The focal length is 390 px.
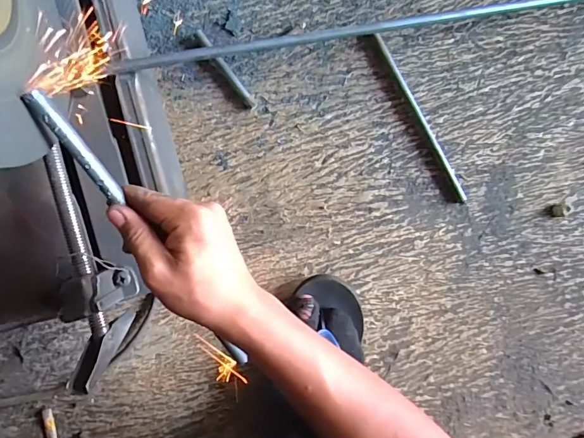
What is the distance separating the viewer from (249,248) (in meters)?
0.50

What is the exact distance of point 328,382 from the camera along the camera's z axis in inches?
10.95

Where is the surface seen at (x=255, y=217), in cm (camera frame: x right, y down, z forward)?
(-4.6, -0.2, 50.2)

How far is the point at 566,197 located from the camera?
1.774 feet

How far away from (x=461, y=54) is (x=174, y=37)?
36.9 centimetres

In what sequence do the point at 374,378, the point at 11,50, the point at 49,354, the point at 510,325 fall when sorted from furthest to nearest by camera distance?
the point at 510,325 > the point at 49,354 > the point at 374,378 > the point at 11,50

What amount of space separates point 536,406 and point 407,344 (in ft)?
0.66

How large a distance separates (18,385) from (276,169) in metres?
0.41

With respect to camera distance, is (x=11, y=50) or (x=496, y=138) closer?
(x=11, y=50)

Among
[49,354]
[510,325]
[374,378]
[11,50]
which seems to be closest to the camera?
[11,50]

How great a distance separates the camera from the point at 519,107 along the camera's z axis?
52.8 centimetres

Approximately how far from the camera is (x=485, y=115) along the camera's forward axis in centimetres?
52.6

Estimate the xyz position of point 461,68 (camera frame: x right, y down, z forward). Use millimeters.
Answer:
(224, -198, 521)

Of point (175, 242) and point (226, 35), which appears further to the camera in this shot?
point (226, 35)

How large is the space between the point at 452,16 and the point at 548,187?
0.859 feet

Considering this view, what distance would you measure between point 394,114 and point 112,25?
34.4cm

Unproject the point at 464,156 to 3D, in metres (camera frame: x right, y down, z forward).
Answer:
(0.229, -0.083, 0.524)

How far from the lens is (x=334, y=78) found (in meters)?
0.51

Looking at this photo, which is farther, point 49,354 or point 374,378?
point 49,354

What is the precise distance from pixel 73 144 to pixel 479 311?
0.51 meters

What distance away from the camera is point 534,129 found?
53.2 cm

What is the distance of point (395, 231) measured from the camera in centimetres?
52.0

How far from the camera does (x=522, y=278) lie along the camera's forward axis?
53.5 cm
